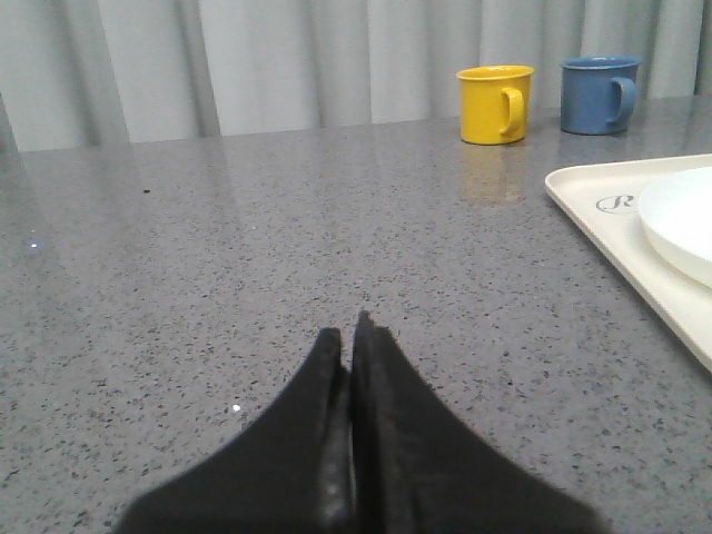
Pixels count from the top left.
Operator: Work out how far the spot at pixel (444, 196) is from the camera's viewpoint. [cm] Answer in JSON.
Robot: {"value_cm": 43.7}
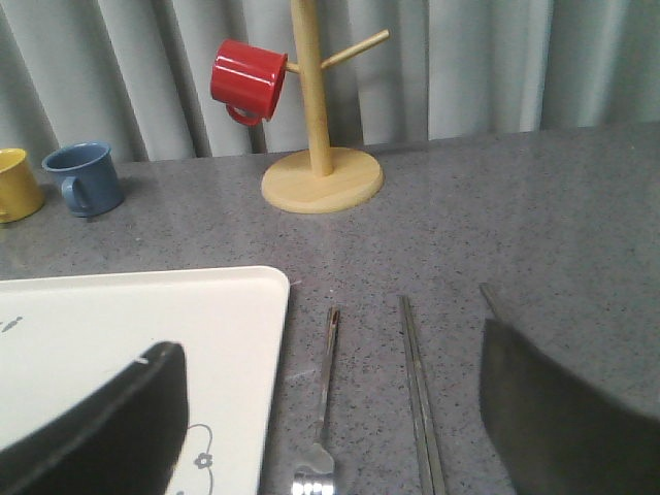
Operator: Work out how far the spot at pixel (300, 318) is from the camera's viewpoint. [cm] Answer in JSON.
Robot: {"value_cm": 43.0}
